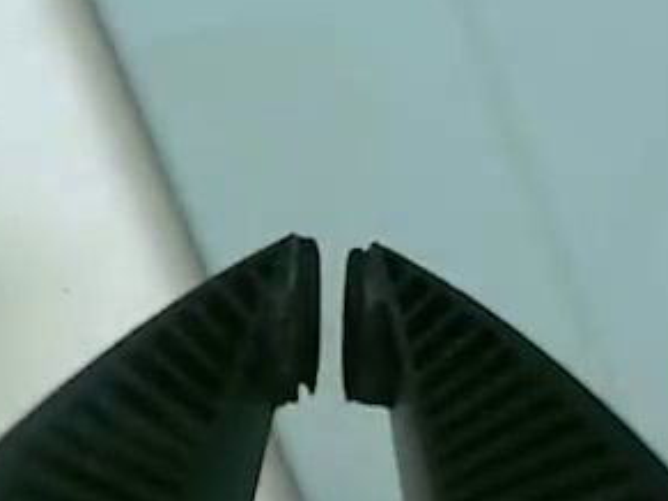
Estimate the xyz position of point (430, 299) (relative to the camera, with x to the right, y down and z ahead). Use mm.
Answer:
(11, 6, 123)

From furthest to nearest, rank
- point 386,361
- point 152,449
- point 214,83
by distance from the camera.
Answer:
point 214,83, point 386,361, point 152,449

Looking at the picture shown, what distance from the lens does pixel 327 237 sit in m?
0.211

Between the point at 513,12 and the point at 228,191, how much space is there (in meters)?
0.070

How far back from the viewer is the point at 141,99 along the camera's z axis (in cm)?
20.3

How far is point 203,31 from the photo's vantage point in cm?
20.2

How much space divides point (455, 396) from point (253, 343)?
0.075 feet

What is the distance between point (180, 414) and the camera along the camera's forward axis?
10.4 cm

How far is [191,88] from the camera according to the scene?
0.667 ft

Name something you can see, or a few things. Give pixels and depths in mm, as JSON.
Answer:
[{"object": "pale grey-blue flat sheet", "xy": [556, 47], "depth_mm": 216}]

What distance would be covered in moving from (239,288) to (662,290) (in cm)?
13.0

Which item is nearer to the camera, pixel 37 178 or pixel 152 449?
pixel 152 449

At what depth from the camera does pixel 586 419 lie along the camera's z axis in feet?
0.336

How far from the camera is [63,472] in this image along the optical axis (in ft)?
0.315

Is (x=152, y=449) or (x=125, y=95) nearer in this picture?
(x=152, y=449)

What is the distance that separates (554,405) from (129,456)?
0.041 m

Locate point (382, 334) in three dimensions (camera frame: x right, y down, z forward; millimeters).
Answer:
(6, 10, 123)

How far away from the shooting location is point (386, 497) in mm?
217
